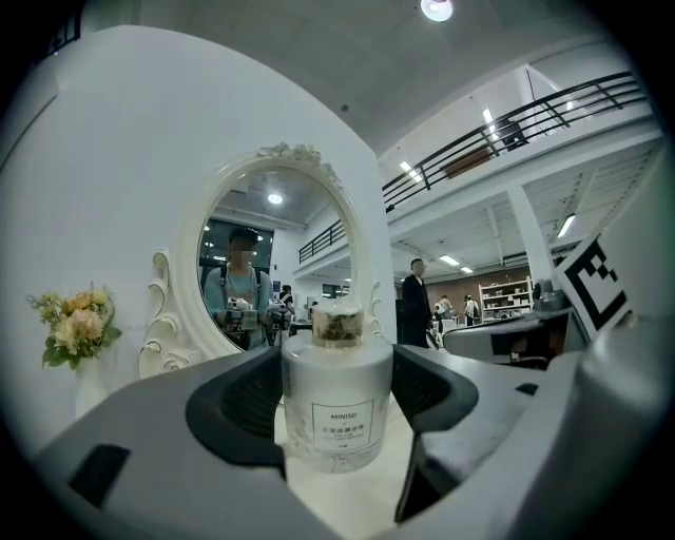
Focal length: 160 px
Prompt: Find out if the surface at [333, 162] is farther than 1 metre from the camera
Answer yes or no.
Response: no

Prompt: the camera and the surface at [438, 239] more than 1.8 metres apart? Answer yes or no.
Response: yes

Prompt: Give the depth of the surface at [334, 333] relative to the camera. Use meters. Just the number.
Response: 0.07

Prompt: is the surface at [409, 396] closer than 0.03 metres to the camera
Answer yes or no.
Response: no

